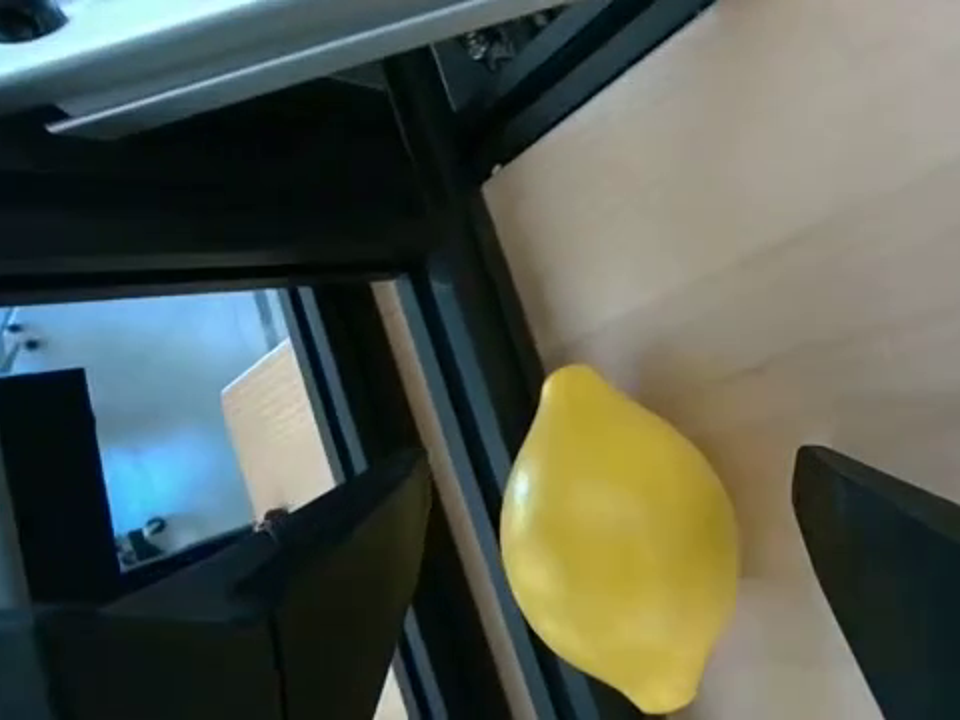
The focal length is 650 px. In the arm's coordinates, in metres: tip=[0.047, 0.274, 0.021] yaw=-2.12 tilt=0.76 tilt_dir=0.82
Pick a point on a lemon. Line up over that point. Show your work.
Lemon: at (619, 539)
Where the gripper would land: (659, 450)
Offset right in the picture ≈ -0.002 m
Offset up in the picture ≈ -0.015 m
Picture right, in the arm's axes = (cos(yaw), sin(yaw)) = (cos(-2.12), sin(-2.12)) = (-0.522, -0.853)
Picture up, in the arm's axes = (-sin(yaw), cos(yaw)) = (0.853, -0.522)
Move = offset right × picture right + offset up × picture up = -0.002 × (-0.522, -0.853) + (-0.015) × (0.853, -0.522) = (-0.012, 0.010) m
New position = tip + move = (0.047, 0.274) + (-0.012, 0.010) = (0.035, 0.284) m
Distance to move = √((-0.012)² + 0.010²) = 0.016 m
Lined up already (within 0.02 m)? 0.016 < 0.02, so yes
